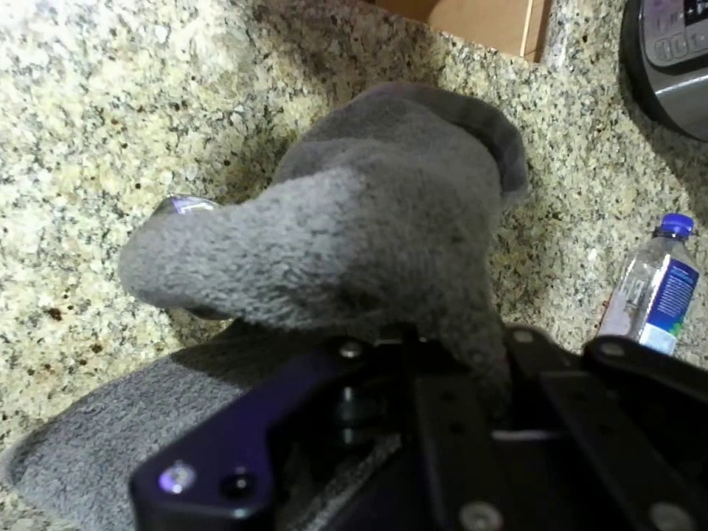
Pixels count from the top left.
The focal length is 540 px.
Input: For this image, is the camera closer to the spot at 531,509 or not, when compared with the spot at 681,269? Write 1 for yes and 0 for no.
Output: 1
Input: How far away from the viewer does the spot at 558,287 sit? No need to be exact. Say it as you would aloud.
Output: fifty-nine centimetres
Input: Okay, the spot at 523,31 versus the spot at 15,29: which one's closer to the camera?
Output: the spot at 15,29
Input: The spot at 496,34 or the spot at 417,510: which one is farther away from the camera?
Output: the spot at 496,34
Input: Next, the distance between the spot at 681,269 and the spot at 558,287. No need to be exact. Say it as you would aloud.
Output: twelve centimetres
Input: Measure the straight-line distance from the spot at 531,509 to the spot at 15,29. No need to be exact. Say it as you would aloud.
Output: forty-eight centimetres
